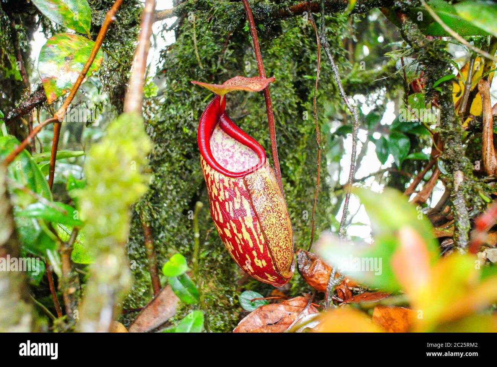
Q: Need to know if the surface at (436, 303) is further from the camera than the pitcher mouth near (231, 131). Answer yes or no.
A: No
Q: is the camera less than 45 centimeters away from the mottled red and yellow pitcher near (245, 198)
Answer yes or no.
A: Yes
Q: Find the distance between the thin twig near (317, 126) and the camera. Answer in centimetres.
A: 38.6 centimeters
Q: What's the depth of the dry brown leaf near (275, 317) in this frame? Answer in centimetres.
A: 34.8 centimeters
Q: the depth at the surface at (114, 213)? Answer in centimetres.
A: 19.6 centimeters
